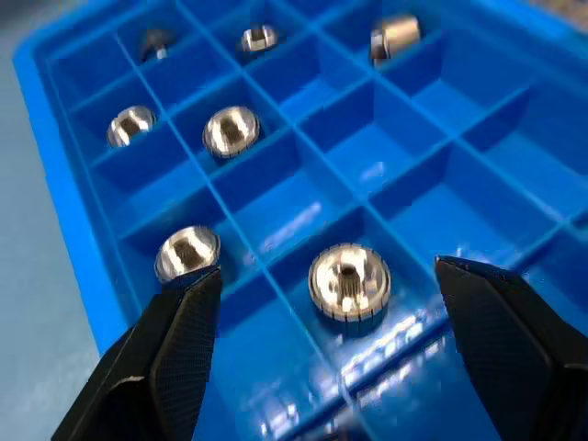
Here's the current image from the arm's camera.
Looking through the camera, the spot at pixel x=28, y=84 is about 8.3 inches away.
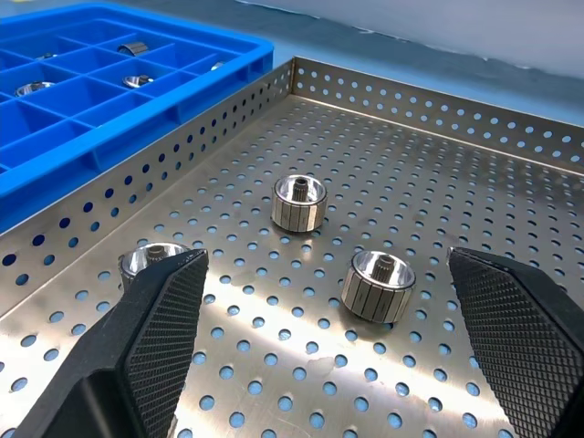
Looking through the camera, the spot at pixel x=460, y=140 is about 15.3 inches away.
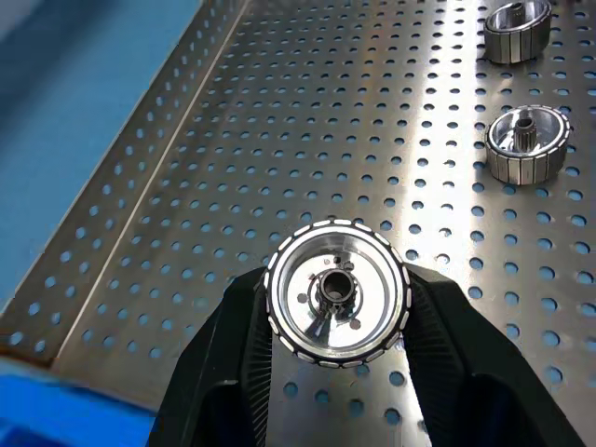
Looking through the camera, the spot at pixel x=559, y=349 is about 6.2 inches away.
